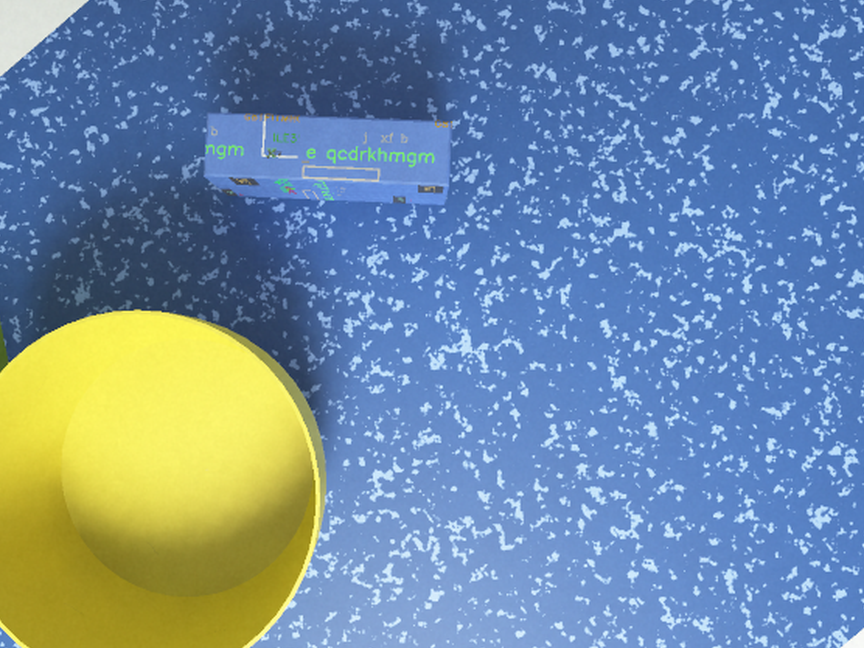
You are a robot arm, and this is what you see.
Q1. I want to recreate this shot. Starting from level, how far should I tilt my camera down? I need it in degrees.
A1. 88

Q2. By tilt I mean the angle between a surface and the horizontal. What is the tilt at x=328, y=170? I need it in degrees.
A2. 1

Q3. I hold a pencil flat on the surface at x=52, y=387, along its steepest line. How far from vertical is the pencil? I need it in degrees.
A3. 11

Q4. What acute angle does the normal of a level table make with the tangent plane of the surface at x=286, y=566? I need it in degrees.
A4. 14

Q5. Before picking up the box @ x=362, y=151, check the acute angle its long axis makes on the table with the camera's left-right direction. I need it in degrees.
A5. 3

